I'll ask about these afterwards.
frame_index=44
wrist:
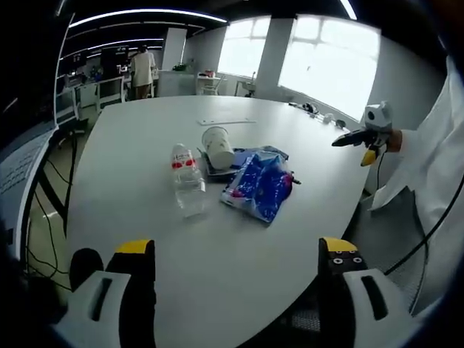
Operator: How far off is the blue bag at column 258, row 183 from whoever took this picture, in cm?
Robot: roughly 29.1 centimetres
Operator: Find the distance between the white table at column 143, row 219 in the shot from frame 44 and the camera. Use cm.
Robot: roughly 22.1 centimetres
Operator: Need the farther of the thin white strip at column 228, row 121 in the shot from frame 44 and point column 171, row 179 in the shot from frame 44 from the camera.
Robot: the thin white strip at column 228, row 121 in the shot from frame 44
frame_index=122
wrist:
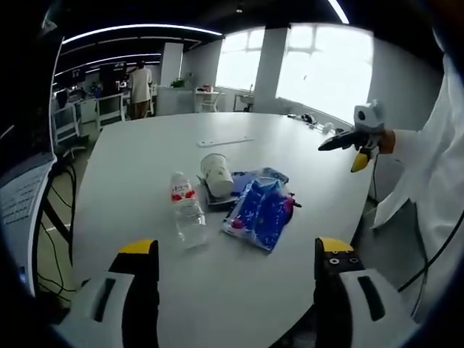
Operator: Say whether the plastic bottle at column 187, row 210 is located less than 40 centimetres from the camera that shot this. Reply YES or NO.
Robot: YES
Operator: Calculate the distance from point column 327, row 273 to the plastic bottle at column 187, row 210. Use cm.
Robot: roughly 22.8 centimetres
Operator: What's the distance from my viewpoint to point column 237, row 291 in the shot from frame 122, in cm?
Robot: roughly 18.3 centimetres
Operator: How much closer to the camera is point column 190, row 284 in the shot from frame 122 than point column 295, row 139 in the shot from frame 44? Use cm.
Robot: 45.5 centimetres
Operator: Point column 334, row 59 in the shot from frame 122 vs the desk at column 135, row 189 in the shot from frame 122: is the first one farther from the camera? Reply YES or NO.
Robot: YES
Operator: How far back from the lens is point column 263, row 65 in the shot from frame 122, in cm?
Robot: roughly 275.8 centimetres
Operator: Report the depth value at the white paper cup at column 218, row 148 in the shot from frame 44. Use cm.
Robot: roughly 31.6 centimetres
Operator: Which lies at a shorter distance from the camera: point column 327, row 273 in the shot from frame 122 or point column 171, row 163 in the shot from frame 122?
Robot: point column 327, row 273 in the shot from frame 122
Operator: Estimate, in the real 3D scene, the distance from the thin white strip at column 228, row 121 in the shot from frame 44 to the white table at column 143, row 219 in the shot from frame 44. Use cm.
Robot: roughly 54.8 centimetres
